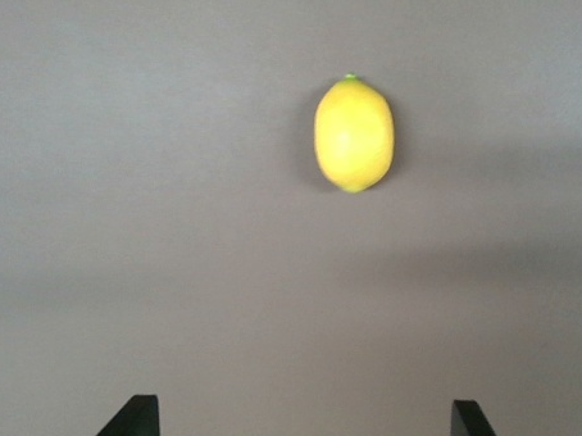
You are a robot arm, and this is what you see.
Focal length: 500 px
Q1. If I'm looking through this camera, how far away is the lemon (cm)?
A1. 37.7

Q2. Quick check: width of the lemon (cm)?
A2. 6.1

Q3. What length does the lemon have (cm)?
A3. 9.4

